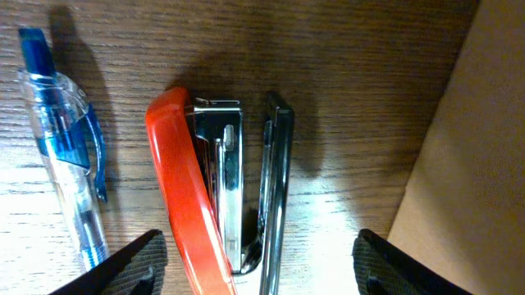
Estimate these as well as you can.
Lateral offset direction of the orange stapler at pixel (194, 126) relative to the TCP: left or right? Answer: Left
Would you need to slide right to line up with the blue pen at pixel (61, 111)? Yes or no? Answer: No
